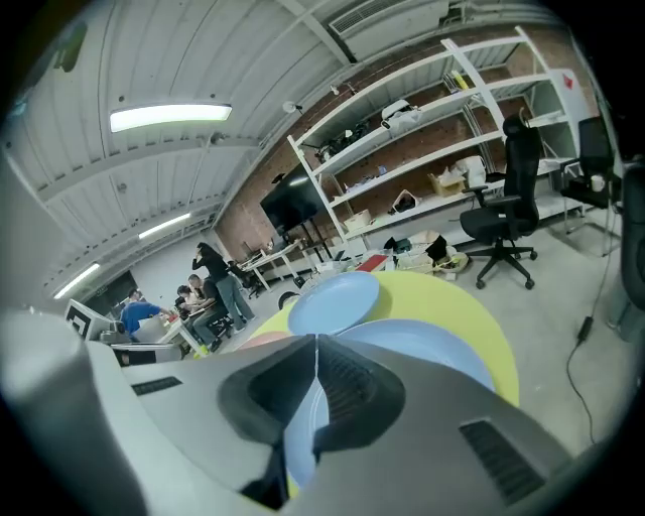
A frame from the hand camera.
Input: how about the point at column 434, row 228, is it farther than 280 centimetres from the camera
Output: no
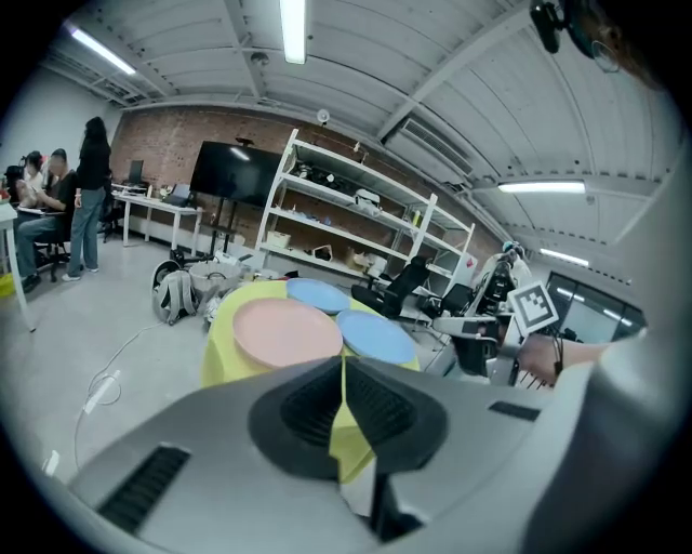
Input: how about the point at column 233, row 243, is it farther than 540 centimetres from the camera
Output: no
